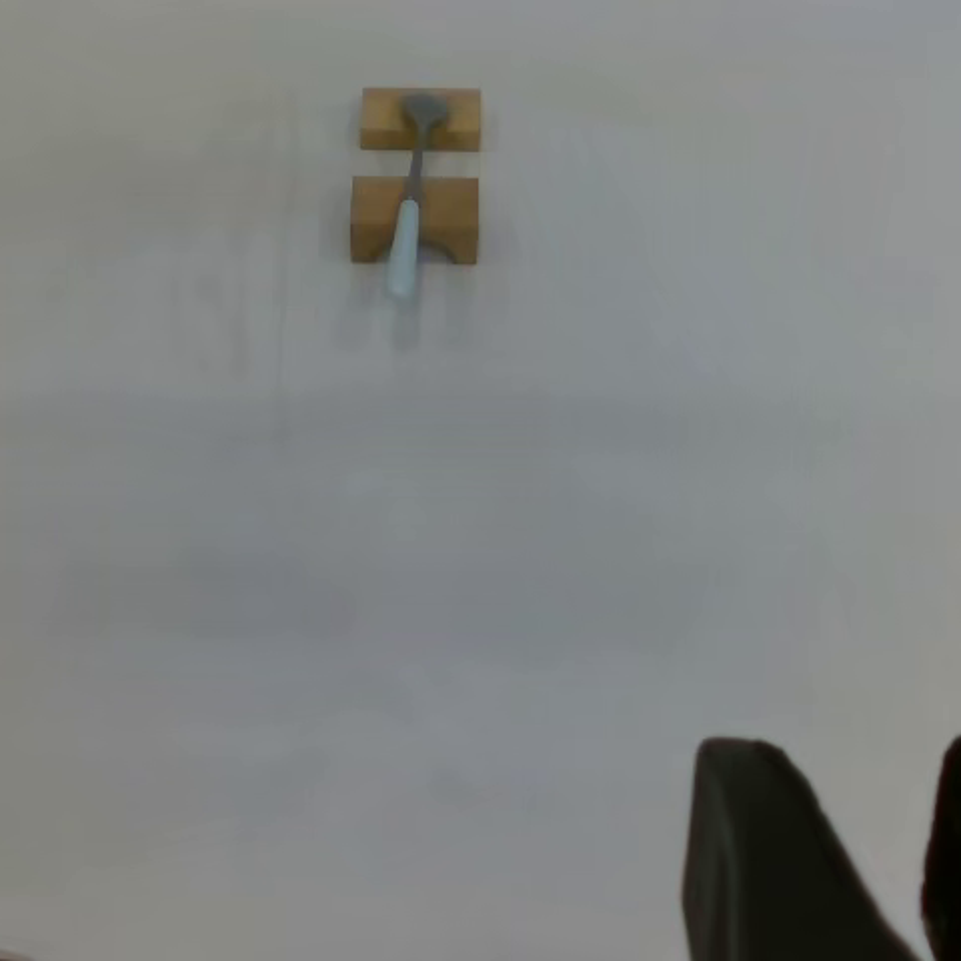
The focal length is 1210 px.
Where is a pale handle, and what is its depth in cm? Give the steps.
Position in the image: (403, 265)
Edges: (400, 297), (406, 199)
Apparent size = sqrt((406 - 400)**2 + (297 - 199)**2) = 98 px
Actual size ~ 4.6 cm
Depth = focal length * actual size / apparent size = 1210 * 4.6 / 98 = 56.8 cm
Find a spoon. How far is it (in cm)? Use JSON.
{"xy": [425, 109], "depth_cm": 62.6}
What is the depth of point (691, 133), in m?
0.632
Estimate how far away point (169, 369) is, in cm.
56.4
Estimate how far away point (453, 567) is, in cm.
51.1
